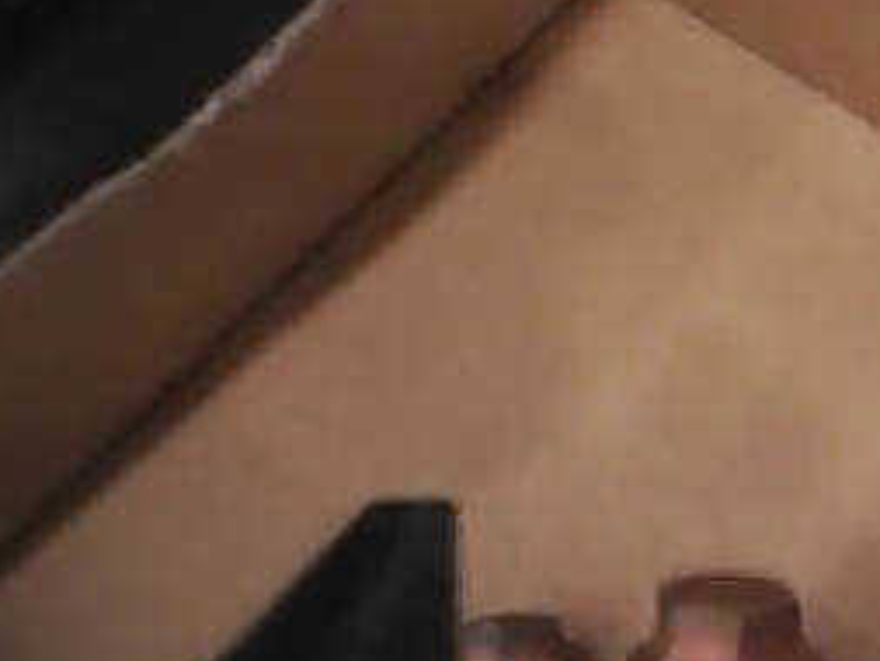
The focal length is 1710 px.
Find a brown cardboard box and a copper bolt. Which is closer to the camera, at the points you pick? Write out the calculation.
Brown cardboard box: pixel (693, 210), depth ≈ 23.1 cm
Copper bolt: pixel (732, 652), depth ≈ 18.8 cm
Compare the depths: 18.8 < 23.1
Closer to the camera: copper bolt
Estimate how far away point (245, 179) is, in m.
0.205
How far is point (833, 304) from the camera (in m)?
0.225
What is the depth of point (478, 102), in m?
0.239
